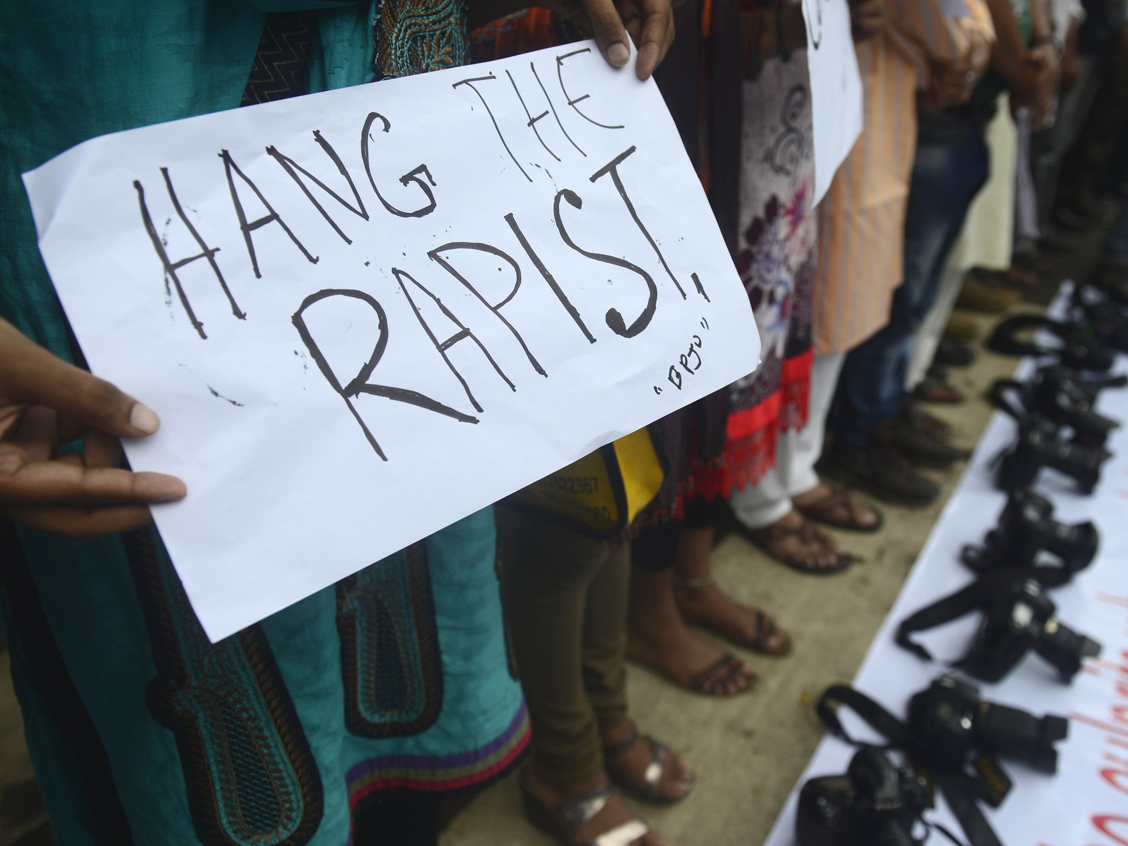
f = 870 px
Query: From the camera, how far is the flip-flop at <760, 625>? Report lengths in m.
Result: 1.337 metres.
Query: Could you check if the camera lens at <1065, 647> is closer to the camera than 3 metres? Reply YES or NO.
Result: YES.
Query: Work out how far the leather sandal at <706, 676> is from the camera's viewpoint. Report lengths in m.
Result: 1.256 metres.
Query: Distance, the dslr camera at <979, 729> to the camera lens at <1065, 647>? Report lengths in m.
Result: 0.195 metres.
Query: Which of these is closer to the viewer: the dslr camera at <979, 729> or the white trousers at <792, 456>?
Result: The dslr camera.
